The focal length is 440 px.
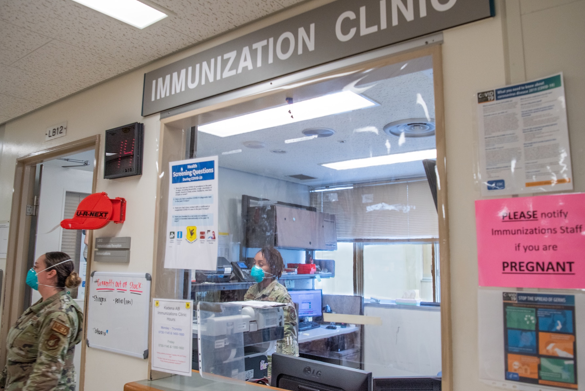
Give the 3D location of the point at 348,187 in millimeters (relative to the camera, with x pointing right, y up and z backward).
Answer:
(321, 47, -2517)

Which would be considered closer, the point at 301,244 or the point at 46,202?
the point at 301,244

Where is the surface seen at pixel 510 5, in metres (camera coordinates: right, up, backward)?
(0.63, 0.54, -1.25)

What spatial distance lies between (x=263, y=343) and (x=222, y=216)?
0.74 metres

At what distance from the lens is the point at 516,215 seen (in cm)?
118

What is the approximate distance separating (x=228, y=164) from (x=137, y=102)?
2.02 feet

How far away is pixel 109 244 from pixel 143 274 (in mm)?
342

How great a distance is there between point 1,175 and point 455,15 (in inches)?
142

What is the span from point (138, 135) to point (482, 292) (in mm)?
1799

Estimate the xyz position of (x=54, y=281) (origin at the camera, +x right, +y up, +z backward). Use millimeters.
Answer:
(-1289, -464, -2413)

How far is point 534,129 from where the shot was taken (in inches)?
46.1

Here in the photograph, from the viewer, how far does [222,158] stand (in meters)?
2.19

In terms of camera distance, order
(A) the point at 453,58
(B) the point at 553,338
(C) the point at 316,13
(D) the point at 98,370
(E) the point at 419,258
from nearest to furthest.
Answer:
1. (B) the point at 553,338
2. (A) the point at 453,58
3. (C) the point at 316,13
4. (E) the point at 419,258
5. (D) the point at 98,370

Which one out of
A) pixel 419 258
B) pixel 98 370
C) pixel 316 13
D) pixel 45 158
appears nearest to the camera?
pixel 316 13

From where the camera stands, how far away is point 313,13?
5.51 ft

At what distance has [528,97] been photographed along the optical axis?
3.89 feet

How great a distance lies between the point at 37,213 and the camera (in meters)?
3.41

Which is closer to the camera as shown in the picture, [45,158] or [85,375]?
[85,375]

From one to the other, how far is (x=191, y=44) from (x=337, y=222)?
46.7 inches

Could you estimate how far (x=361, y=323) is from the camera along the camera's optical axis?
1.92 m

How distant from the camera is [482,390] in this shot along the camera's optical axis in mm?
1193

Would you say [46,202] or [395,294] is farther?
[46,202]

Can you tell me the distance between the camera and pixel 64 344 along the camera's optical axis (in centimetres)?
214
